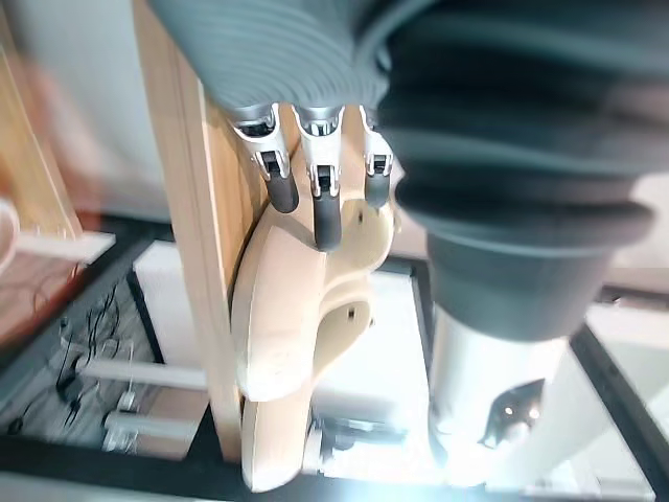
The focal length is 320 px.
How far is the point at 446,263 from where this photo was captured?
6.6cm

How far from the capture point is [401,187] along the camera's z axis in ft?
0.205

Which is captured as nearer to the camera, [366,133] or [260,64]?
[260,64]

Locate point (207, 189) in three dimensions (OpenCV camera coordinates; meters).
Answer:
(-0.036, -0.018, 0.083)

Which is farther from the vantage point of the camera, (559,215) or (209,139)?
(209,139)

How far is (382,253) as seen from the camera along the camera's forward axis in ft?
0.698

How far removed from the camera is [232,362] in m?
0.120

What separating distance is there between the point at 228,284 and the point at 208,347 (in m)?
0.030

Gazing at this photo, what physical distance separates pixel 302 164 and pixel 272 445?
5.06 inches

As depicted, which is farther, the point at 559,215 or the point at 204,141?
the point at 204,141

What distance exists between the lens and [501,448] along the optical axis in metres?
0.072

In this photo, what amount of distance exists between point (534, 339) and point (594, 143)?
0.034m

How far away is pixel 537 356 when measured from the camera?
6.1 cm

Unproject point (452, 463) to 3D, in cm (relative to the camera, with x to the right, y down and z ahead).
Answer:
(2.9, 5.4, 8.4)

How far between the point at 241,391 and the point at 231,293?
0.049 m

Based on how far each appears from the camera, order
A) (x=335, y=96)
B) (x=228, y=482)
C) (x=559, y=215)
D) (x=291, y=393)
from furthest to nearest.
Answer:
(x=228, y=482)
(x=291, y=393)
(x=335, y=96)
(x=559, y=215)

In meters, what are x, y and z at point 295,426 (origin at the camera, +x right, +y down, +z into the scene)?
(-0.022, 0.075, 0.141)

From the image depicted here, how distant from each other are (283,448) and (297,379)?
0.036 m

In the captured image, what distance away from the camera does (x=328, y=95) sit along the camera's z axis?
0.224 feet

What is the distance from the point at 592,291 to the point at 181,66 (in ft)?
0.315

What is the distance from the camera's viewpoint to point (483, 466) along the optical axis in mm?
80

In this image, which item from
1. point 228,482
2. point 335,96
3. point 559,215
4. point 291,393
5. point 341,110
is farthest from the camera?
point 228,482

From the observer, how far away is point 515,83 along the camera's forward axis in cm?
4.2
